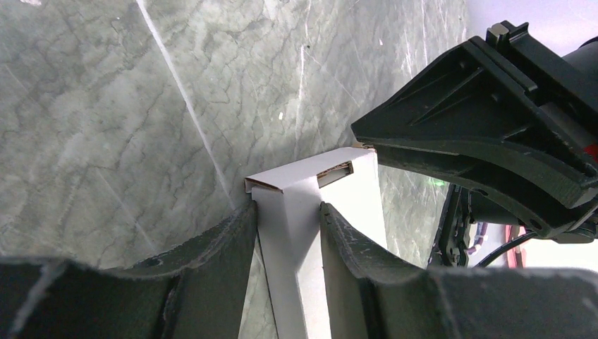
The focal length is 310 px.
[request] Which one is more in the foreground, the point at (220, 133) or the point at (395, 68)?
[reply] point at (220, 133)
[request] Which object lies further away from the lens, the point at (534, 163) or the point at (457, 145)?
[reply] point at (457, 145)
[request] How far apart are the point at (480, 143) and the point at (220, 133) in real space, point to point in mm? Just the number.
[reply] 126
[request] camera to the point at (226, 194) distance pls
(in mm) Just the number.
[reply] 144
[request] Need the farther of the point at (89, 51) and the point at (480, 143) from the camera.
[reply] point at (480, 143)
